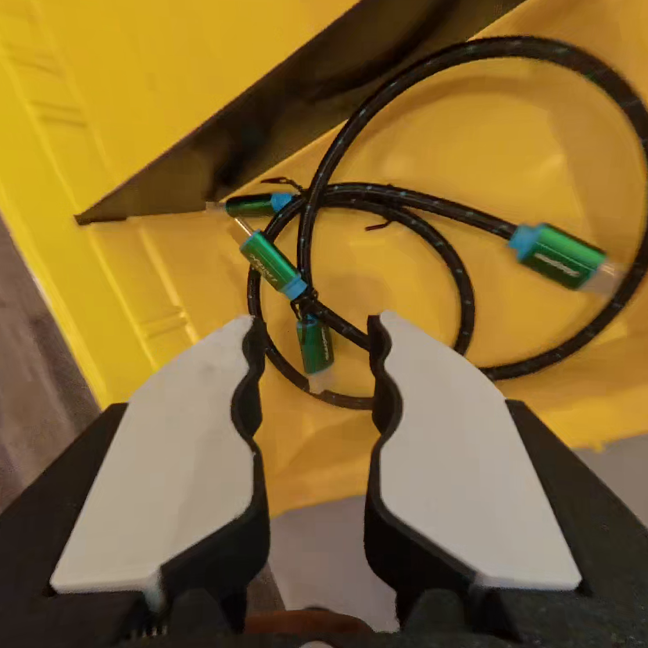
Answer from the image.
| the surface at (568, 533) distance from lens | 6.7 cm |
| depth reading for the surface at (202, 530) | 6.6 cm |
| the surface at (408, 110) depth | 20.2 cm |
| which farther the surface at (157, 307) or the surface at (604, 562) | The surface at (157, 307) |
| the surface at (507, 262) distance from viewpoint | 19.9 cm |
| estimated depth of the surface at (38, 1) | 20.5 cm |
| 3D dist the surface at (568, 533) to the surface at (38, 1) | 26.5 cm |
